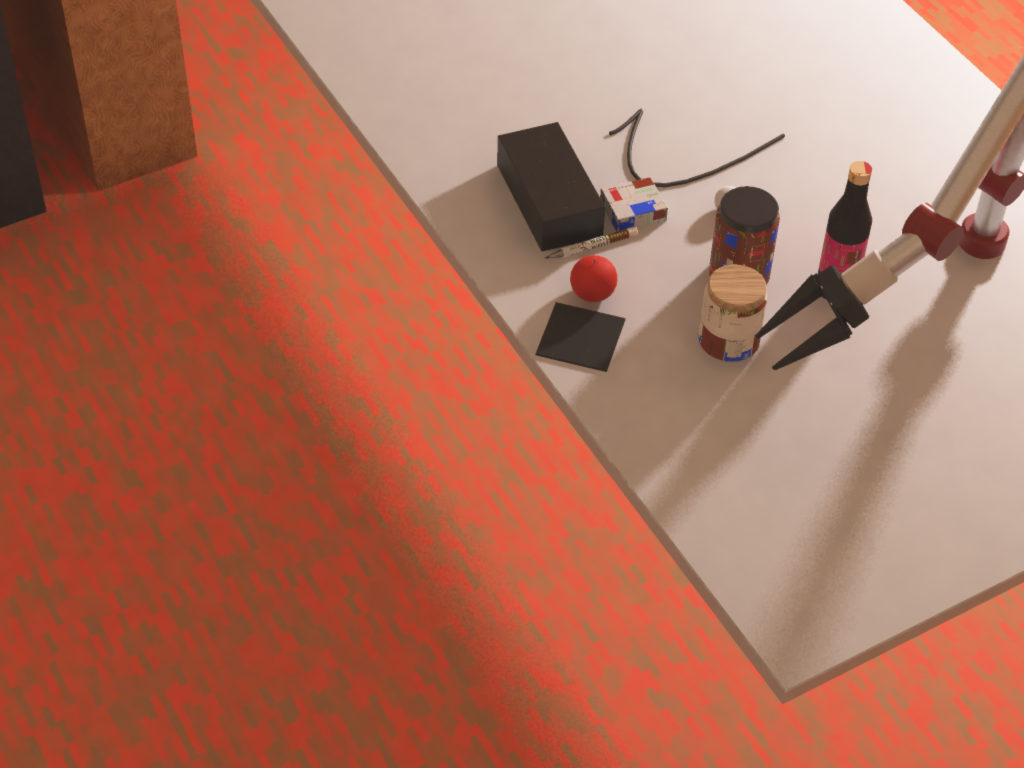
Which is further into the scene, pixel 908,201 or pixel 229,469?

pixel 229,469

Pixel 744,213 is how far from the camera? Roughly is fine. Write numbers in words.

two hundred seventy-one centimetres

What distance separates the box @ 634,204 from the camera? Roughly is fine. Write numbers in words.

two hundred eighty-seven centimetres

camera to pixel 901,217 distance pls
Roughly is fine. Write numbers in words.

two hundred ninety-one centimetres

